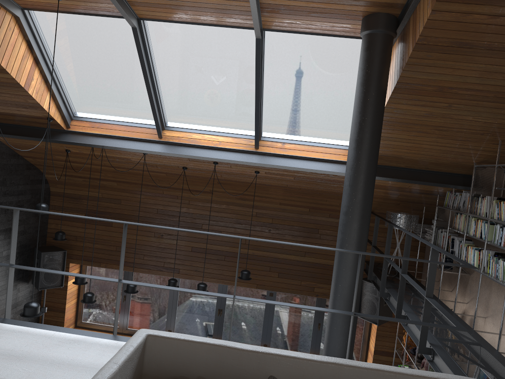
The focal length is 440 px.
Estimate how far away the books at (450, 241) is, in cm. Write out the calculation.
Endpoints: (450, 234), (447, 251)
Real size ~ 24.1 cm
Size in pixels = sqrt((450 - 447)**2 + (251 - 234)**2) = 17 px
Distance from the camera = focal length * real size / size in pixels = 440 * 24.1 / 17 = 623.8 cm
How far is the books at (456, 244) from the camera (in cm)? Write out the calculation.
Endpoints: (456, 236), (456, 255)
Real size ~ 24.7 cm
Size in pixels = 255 - 236 = 19 px
Distance from the camera = focal length * real size / size in pixels = 440 * 24.7 / 19 = 572.0 cm
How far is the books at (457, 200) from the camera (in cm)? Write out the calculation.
Endpoints: (458, 192), (455, 209)
Real size ~ 22.8 cm
Size in pixels = sqrt((458 - 455)**2 + (209 - 192)**2) = 17 px
Distance from the camera = focal length * real size / size in pixels = 440 * 22.8 / 17 = 590.1 cm
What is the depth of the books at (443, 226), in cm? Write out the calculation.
Endpoints: (432, 224), (451, 227)
Real size ~ 28.9 cm
Size in pixels = sqrt((451 - 432)**2 + (227 - 224)**2) = 19 px
Distance from the camera = focal length * real size / size in pixels = 440 * 28.9 / 19 = 669.3 cm
